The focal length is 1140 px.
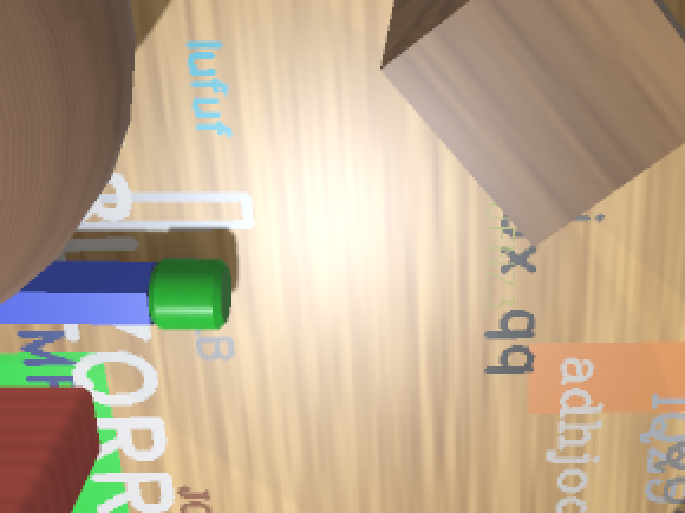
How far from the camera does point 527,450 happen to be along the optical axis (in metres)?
0.183

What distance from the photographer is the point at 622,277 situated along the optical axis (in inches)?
6.56

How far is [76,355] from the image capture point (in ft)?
0.595

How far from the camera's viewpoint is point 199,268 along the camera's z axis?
16.5 cm

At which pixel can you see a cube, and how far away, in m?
(549,62), 0.123 m

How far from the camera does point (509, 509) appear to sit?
18.9cm

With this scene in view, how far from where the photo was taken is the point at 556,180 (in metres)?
0.130
